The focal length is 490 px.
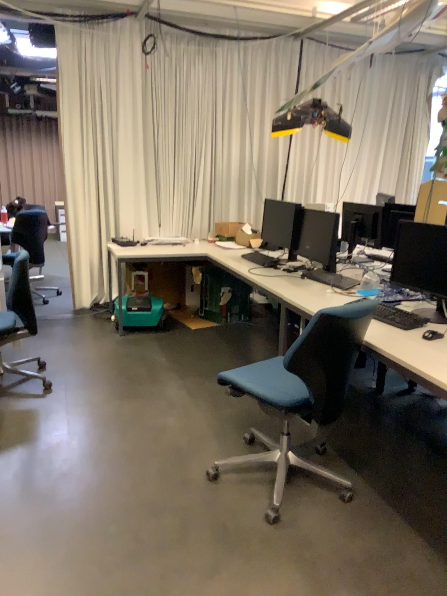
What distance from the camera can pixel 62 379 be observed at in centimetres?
342

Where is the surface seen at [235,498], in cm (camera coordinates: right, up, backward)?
(5, -92, -225)

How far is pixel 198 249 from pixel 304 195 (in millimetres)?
1296

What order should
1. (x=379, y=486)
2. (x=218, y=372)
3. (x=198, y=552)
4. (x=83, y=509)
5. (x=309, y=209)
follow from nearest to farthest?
(x=198, y=552), (x=83, y=509), (x=379, y=486), (x=218, y=372), (x=309, y=209)

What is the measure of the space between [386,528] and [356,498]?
21 centimetres

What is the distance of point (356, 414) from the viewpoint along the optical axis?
3.06 meters

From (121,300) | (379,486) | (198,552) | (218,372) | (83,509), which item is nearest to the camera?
(198,552)

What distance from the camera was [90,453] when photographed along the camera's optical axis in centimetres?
256

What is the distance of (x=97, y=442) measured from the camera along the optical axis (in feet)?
8.74

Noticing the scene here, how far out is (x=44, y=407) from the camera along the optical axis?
3.02m

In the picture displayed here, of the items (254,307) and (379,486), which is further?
(254,307)

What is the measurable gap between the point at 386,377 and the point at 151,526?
209 centimetres

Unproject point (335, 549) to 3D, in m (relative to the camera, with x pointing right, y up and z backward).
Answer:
(0.44, -1.01, -1.97)

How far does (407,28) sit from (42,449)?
373cm

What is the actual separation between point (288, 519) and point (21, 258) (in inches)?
87.7

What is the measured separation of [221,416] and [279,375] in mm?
721

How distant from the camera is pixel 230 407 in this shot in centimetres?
314

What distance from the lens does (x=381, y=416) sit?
304cm

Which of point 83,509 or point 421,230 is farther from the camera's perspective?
point 421,230

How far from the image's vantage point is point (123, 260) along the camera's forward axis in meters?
4.72

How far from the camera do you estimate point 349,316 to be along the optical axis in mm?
1943

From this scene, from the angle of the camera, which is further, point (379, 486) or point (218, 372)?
point (218, 372)

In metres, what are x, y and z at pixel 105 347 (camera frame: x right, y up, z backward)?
(-0.99, -0.42, -4.07)
